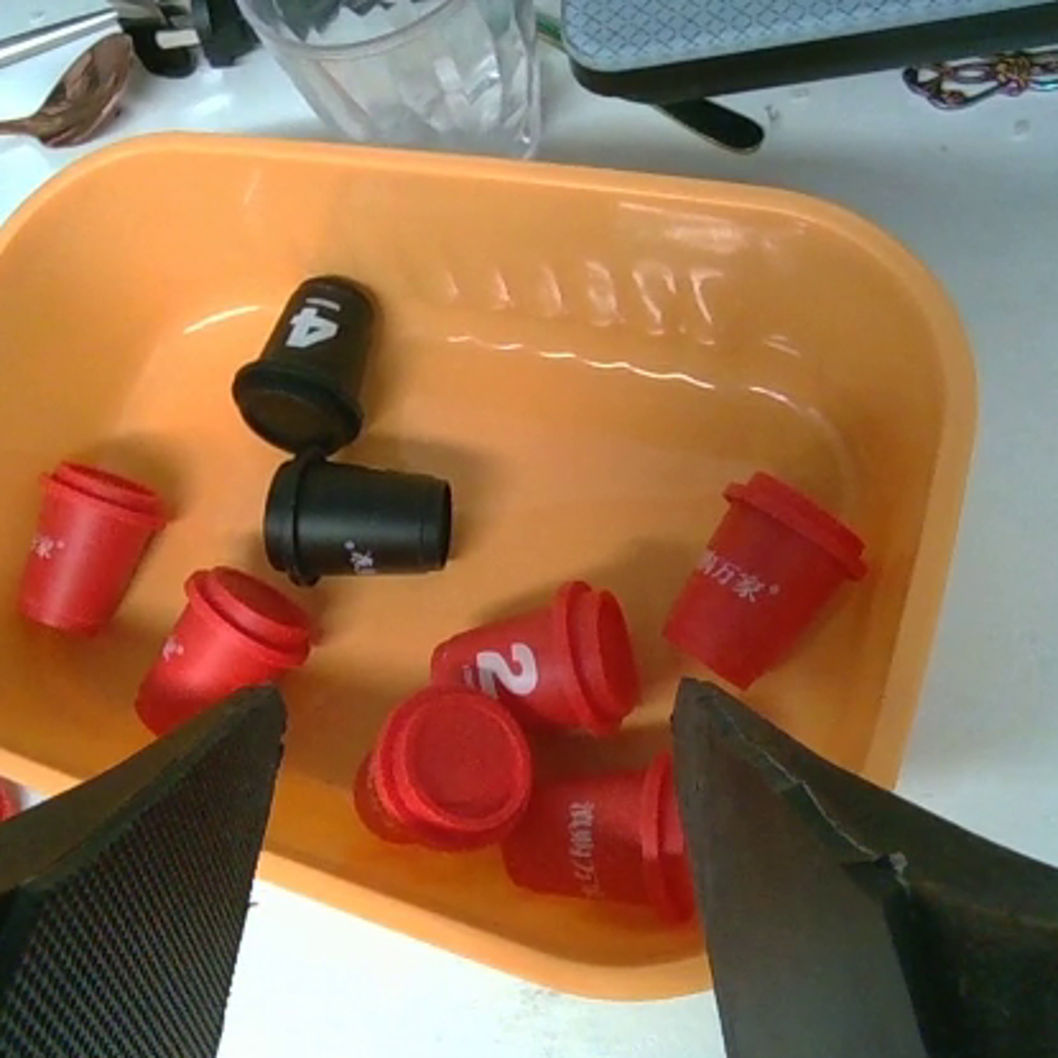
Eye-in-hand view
Can you tell whether the black coffee capsule near (347, 521) is broader than 0.043 metres? Return a boolean.
=> False
Tell me the actual length of the black coffee capsule near (347, 521). Tell me briefly.
=> close to 0.047 metres
What's the as-the-crow-flies distance from the spoon near (87, 95) to the black coffee capsule near (347, 521)? Tell me briefly.
=> Roughly 0.205 metres in a straight line.
Work out how far the spoon near (87, 95) is from the camera's viewpoint. Tell me briefly.
=> 0.343 metres, roughly.
